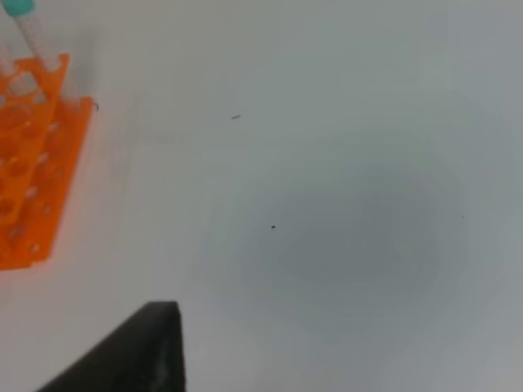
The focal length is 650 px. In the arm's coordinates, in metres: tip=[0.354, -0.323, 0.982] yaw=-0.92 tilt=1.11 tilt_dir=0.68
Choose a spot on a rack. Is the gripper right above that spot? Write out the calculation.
Rack: pixel (21, 188)
Where the gripper would land: below the image
Offset right in the image ≈ -0.230 m
Offset up in the image ≈ 0.236 m
Image right, in the arm's axes = (cos(yaw), sin(yaw)) = (cos(-0.92), sin(-0.92)) = (0.606, -0.796)
Image up, in the arm's axes = (-sin(yaw), cos(yaw)) = (0.796, 0.606)
Move = offset right × image right + offset up × image up = -0.230 × (0.606, -0.796) + 0.236 × (0.796, 0.606) = (0.048, 0.326) m
Target = tip + move = (0.354, -0.323) + (0.048, 0.326) = (0.402, 0.003) m
Distance to move = √(0.048² + 0.326²) = 0.330 m
Lined up (within 0.02 m)? 0.330 ≥ 0.02, so no
